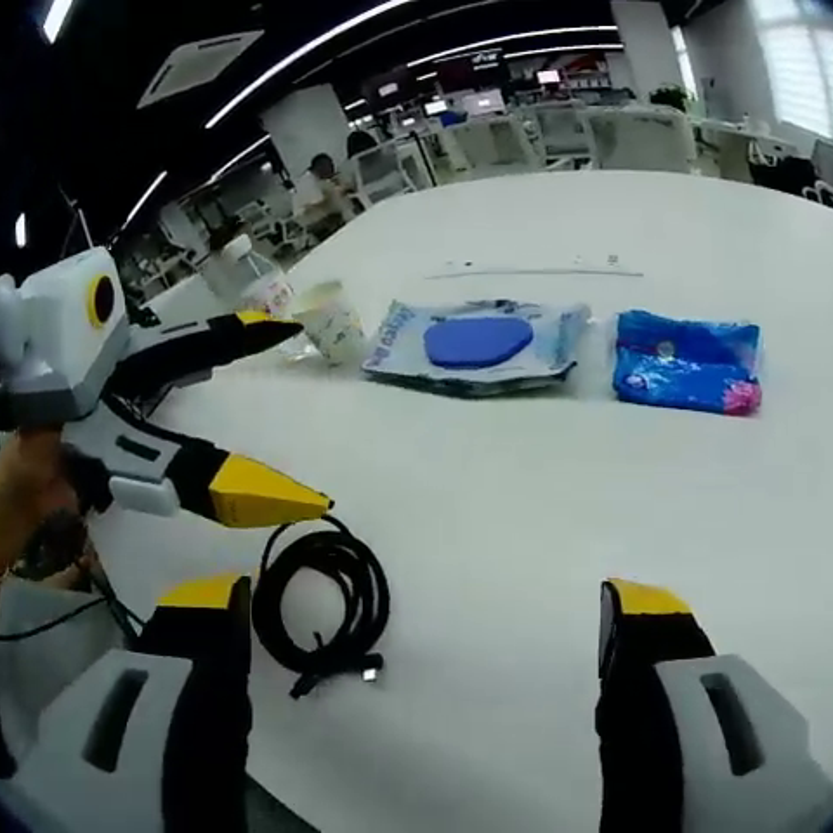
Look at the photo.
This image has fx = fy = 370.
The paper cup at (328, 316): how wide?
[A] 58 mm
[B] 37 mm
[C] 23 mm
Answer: [A]
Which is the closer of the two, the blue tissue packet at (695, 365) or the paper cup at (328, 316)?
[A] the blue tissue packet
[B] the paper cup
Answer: [A]
